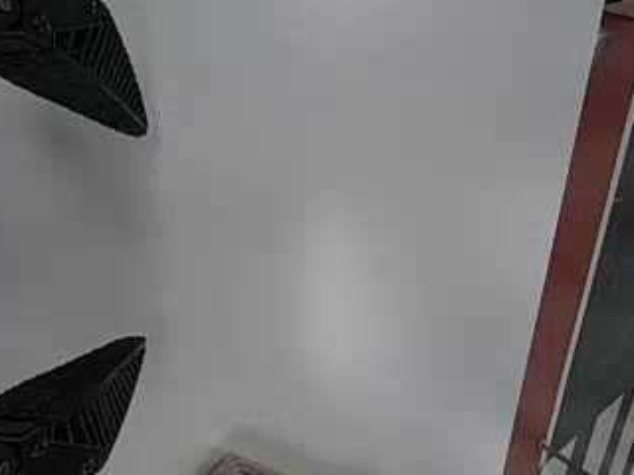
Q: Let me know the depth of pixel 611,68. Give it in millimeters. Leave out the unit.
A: 2178
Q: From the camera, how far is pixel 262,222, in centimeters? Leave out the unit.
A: 25.1
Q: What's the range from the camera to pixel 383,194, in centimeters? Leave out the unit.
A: 30.3
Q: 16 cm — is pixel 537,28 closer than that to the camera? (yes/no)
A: No.
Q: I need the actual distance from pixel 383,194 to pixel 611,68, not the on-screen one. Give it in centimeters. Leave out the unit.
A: 251.7
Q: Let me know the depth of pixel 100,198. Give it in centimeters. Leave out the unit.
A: 19.6
